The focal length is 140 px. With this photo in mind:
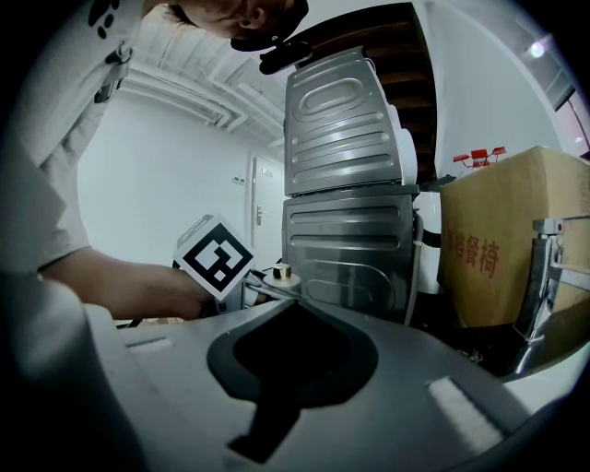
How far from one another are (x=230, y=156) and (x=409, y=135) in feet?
6.957

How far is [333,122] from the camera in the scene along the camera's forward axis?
46.6 cm

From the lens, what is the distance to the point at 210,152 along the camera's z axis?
1515 mm

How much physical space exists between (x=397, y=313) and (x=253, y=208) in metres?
2.147

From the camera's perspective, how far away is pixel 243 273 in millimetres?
135

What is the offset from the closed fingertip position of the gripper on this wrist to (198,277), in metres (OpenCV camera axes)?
(-0.086, -0.011, 0.004)

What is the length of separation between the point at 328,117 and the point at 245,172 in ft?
6.137

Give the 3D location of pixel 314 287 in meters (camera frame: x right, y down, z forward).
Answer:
(0.065, 0.221, 0.533)

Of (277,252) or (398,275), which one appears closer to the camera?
(398,275)

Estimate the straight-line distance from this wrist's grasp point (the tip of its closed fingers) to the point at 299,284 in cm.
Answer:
11.3

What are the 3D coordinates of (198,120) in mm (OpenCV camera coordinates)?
(-1300, -1456, 1286)

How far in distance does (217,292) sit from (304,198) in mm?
487

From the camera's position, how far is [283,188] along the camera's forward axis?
2724mm

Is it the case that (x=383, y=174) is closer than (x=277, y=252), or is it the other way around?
(x=383, y=174)

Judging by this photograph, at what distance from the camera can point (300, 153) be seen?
55.3 cm

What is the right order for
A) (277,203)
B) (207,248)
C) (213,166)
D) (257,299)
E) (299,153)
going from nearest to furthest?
(207,248) < (257,299) < (299,153) < (213,166) < (277,203)

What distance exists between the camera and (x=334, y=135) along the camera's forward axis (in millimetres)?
469

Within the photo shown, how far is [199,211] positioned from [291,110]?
1517mm

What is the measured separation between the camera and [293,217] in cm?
58.3

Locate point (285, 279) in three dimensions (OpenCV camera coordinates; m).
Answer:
(-0.021, 0.077, 0.218)

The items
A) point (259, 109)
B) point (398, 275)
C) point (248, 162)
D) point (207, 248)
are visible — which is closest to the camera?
point (207, 248)

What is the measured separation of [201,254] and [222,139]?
2242 mm

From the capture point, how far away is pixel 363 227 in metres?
0.438

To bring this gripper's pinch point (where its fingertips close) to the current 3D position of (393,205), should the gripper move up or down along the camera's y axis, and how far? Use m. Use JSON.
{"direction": "up", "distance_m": 0.137}

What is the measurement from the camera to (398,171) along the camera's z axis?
366 millimetres

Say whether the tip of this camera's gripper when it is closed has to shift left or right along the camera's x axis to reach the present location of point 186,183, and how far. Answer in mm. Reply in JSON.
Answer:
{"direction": "left", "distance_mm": 1289}

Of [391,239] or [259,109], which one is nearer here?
[391,239]
